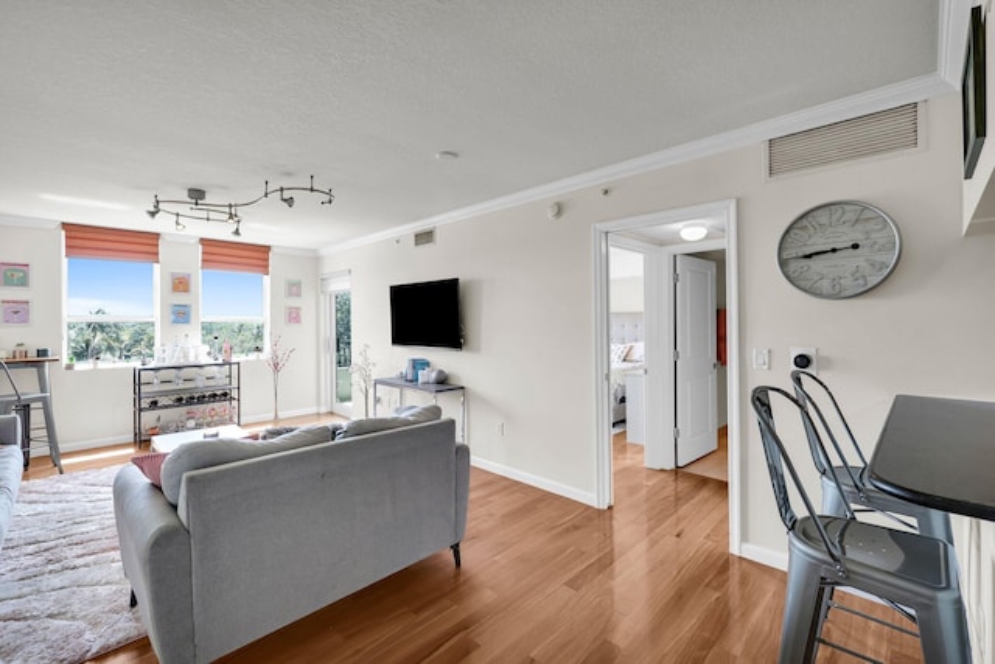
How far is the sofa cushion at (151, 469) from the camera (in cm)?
230.6
